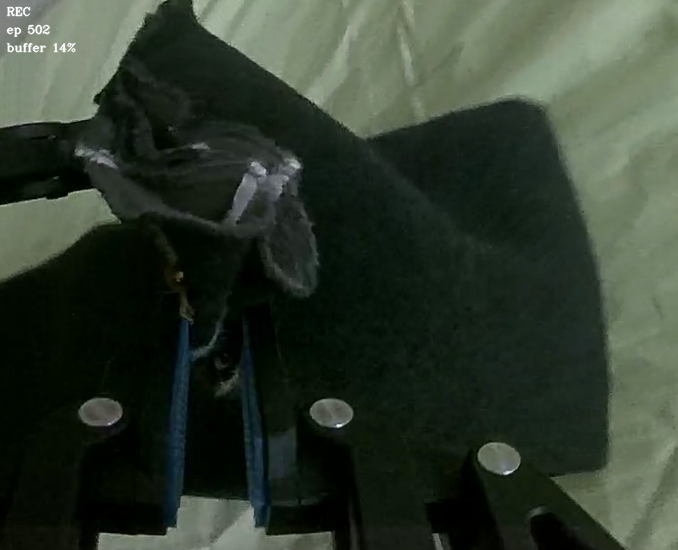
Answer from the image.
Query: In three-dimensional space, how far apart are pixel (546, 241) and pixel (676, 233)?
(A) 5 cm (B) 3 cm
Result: A
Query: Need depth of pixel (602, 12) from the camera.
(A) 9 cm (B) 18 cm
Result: B
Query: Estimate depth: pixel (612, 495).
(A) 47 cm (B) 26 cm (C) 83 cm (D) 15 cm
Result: D
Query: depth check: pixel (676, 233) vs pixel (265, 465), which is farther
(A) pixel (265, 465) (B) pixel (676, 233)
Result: B
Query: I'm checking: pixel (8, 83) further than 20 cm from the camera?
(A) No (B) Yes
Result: B
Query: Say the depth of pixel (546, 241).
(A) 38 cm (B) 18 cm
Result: B
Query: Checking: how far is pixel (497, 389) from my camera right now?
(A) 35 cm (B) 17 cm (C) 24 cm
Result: B
